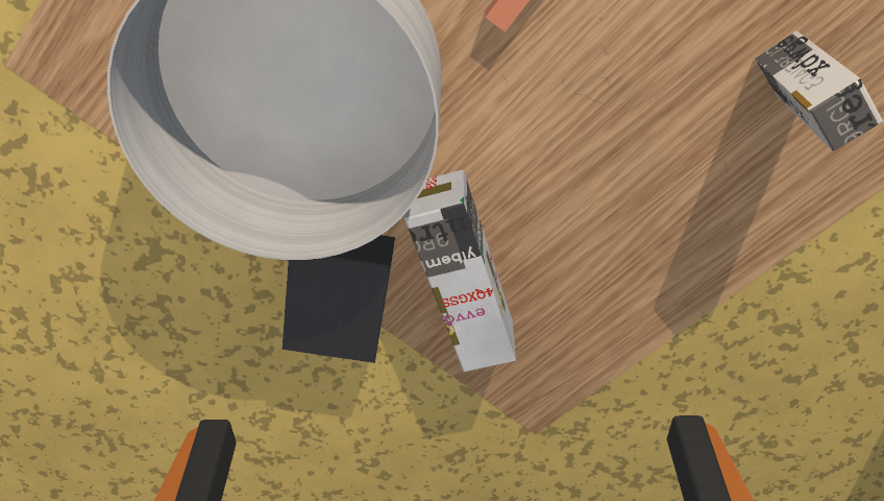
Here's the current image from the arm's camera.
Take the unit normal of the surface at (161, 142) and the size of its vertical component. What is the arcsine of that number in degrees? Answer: 0
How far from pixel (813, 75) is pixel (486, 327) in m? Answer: 0.182
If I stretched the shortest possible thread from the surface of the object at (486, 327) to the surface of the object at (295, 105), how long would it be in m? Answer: 0.009
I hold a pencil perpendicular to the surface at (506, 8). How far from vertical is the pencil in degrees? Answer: 0
